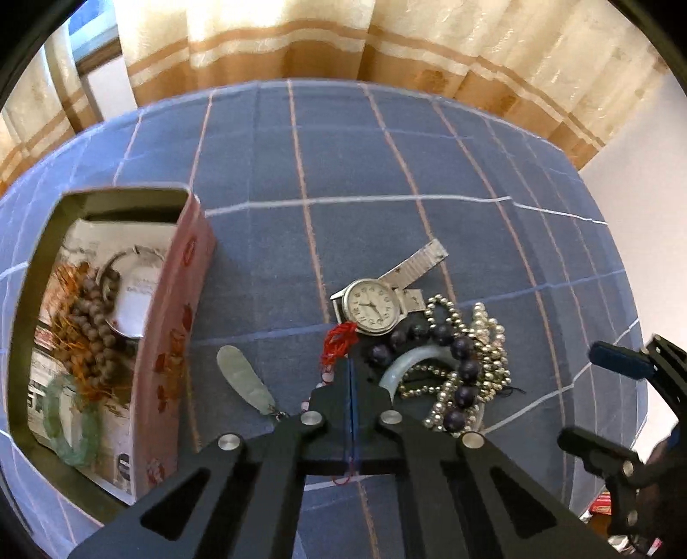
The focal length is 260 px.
Input: For this photo, is the pale pendant at [245, 381] or the silver wristwatch at [372, 304] closer to the camera?
A. the pale pendant
B. the silver wristwatch
Output: A
Input: how much farther is the spot at [570, 320] compared to the spot at [165, 294]
A. 8.8 centimetres
B. 5.4 centimetres
Output: A
Input: Could you estimate how far the pink tin at [172, 336] is from the camera?
A. 11.3 centimetres
B. 6.3 centimetres
C. 20.3 centimetres
Output: A
Input: what's the real distance the pale pendant at [245, 381] to the spot at [331, 503]
A. 8.7 centimetres
B. 13.7 centimetres
C. 5.5 centimetres
Output: A
Input: Which of the spot at [331, 503] and the spot at [161, 169] is at the greater distance from the camera?
A. the spot at [331, 503]
B. the spot at [161, 169]
Output: B
Input: What distance separates the spot at [161, 132] from the camera?
A. 17.9 centimetres
B. 8.8 centimetres
C. 4.3 centimetres
D. 2.1 centimetres
Output: A
Input: Give an estimate of the distance between the silver wristwatch at [372, 304] and the pink tin at [172, 336].
A. 11.3 centimetres
B. 95.3 centimetres
C. 22.9 centimetres
D. 46.8 centimetres
Output: A
